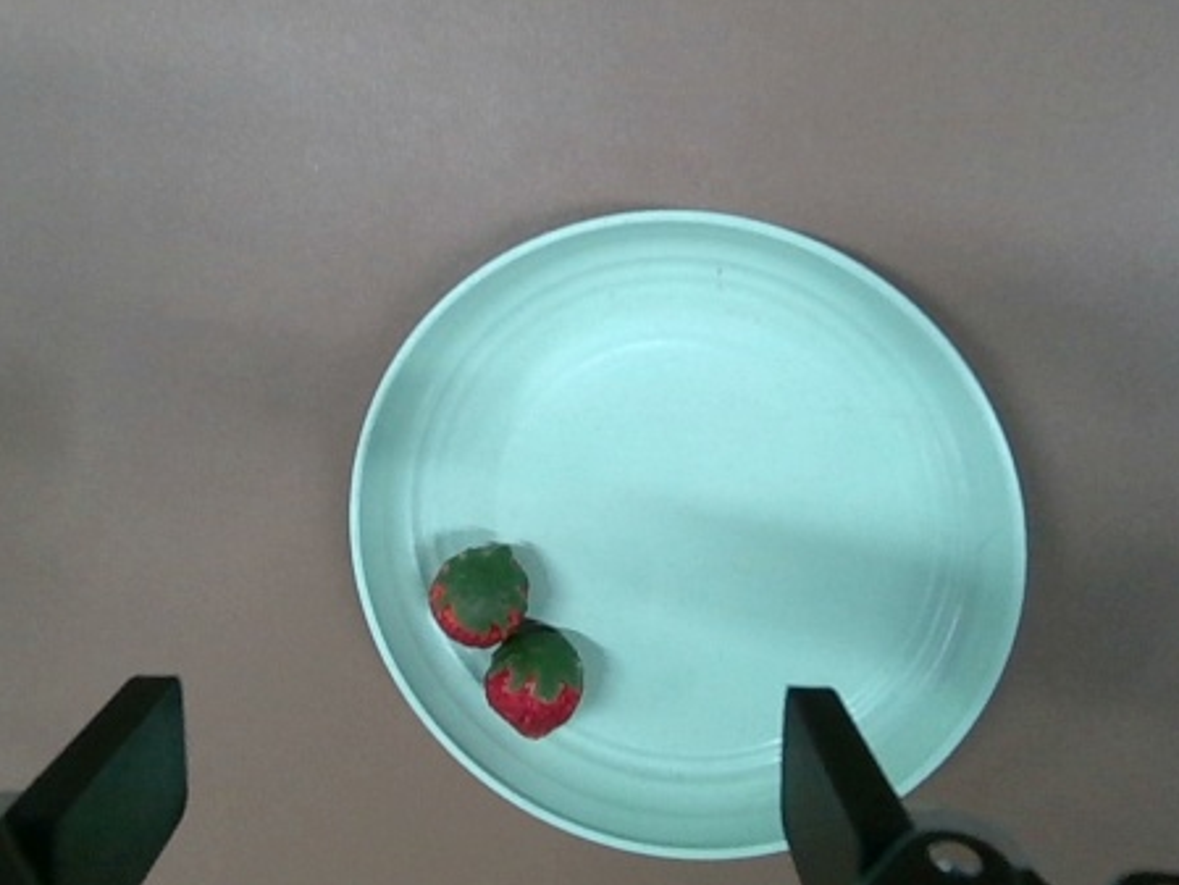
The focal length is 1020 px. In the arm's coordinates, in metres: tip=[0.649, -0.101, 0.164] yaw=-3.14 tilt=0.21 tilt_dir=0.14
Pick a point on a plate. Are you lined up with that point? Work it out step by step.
Plate: at (752, 453)
Spot straight below the gripper: (621, 494)
Gap right in the picture ~ 0.040 m
Gap up in the picture ~ 0.015 m
Picture right, in the arm's axes = (cos(yaw), sin(yaw)) = (cos(-3.14), sin(-3.14)) = (-1.000, -0.002)
Picture up, in the arm's axes = (-sin(yaw), cos(yaw)) = (0.002, -1.000)
Move = gap right * picture right + gap up * picture up = 0.040 * (-1.000, -0.002) + 0.015 * (0.002, -1.000) = (-0.040, -0.015) m
New position = tip + move = (0.649, -0.101) + (-0.040, -0.015) = (0.609, -0.116) m
Distance to move = sqrt((-0.040)**2 + (-0.015)**2) = 0.043 m
Lined up (within 0.02 m)? 0.043 >= 0.02, so no
